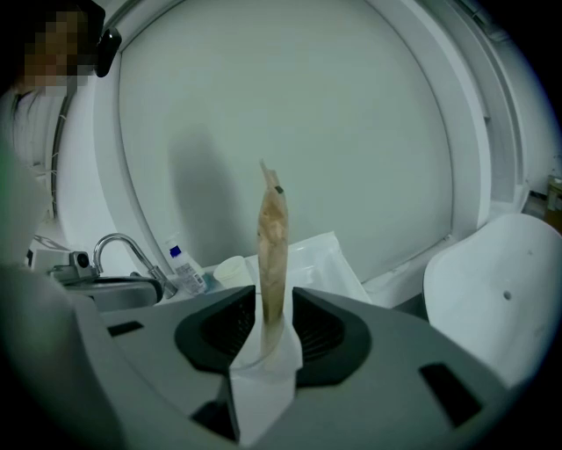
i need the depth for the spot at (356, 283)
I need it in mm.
188 millimeters
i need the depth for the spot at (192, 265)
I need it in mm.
266 millimeters
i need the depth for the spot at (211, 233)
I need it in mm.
469 millimeters
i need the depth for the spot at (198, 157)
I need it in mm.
383 millimeters
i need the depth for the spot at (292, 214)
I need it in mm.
432 millimeters
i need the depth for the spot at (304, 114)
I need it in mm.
331 millimeters
